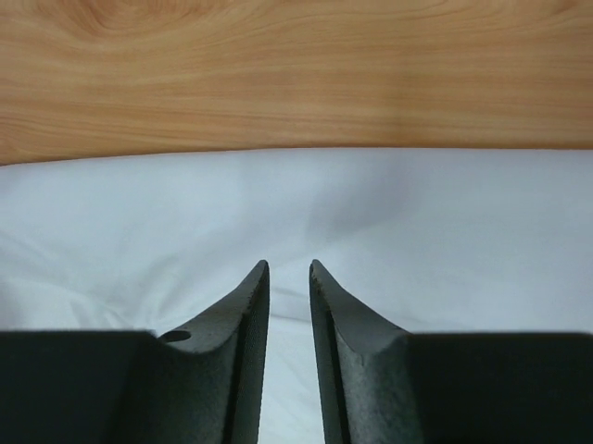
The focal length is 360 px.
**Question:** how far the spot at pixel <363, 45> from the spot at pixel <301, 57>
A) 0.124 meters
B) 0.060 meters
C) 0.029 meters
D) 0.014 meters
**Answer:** C

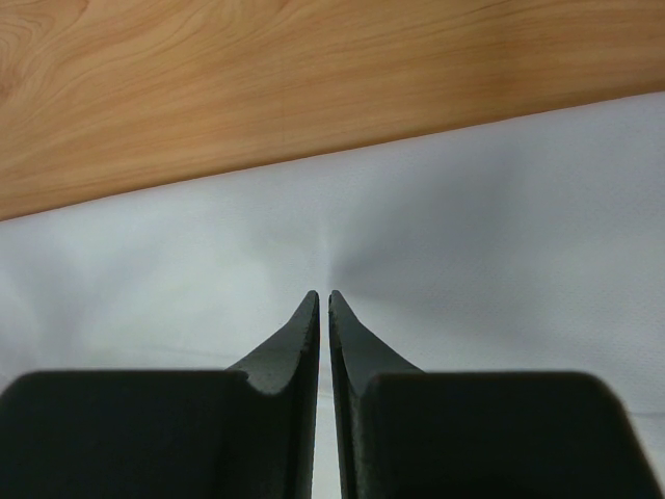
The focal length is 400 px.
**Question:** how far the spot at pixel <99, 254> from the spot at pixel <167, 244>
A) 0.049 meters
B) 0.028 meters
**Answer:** A

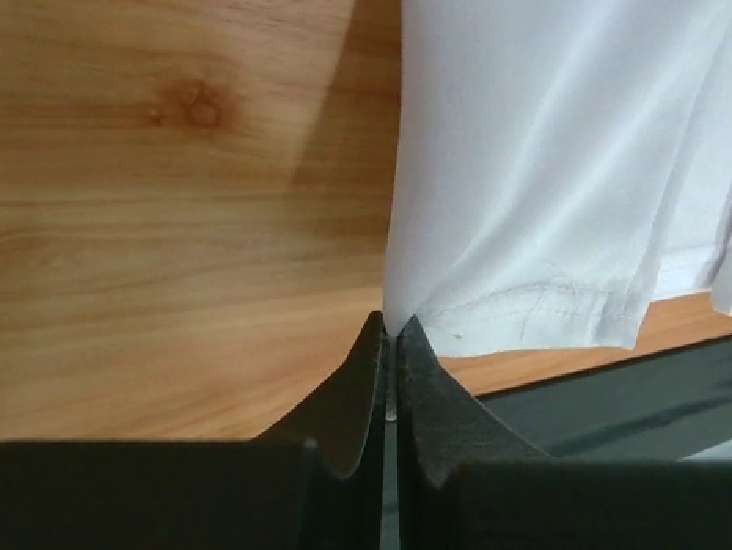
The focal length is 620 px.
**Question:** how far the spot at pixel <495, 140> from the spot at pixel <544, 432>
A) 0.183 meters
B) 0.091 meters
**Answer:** A

